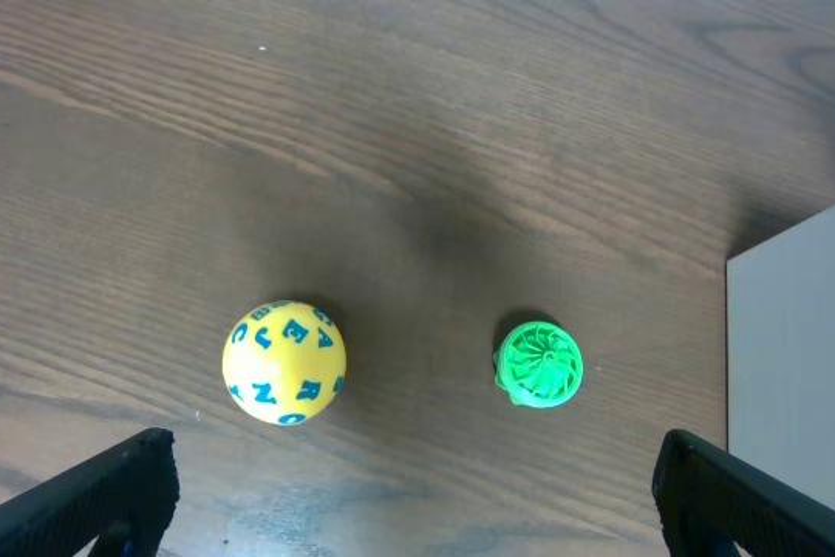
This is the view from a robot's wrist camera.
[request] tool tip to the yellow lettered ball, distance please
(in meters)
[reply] Roughly 0.165 metres.
